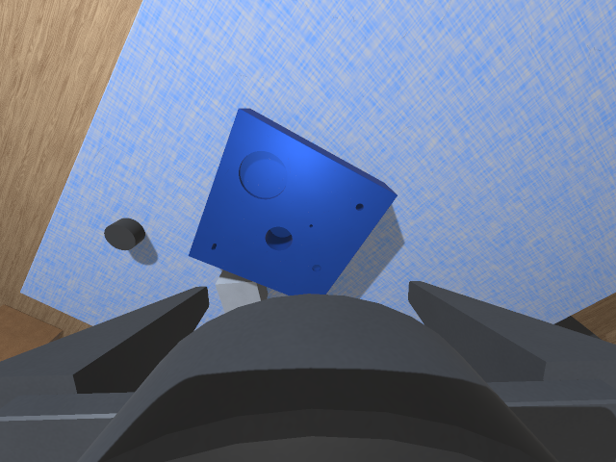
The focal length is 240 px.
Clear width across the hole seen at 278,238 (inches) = 1.3
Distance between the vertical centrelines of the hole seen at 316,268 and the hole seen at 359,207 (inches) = 3.9
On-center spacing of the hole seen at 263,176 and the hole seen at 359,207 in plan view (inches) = 4.5
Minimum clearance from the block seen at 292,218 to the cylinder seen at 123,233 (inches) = 3.4
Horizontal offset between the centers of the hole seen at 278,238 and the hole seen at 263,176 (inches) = 3.1
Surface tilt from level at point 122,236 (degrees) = 0
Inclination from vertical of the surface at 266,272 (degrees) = 90
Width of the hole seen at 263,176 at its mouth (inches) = 2.1
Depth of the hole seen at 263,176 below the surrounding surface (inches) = 0.2
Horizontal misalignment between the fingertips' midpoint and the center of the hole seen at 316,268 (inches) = 4.0
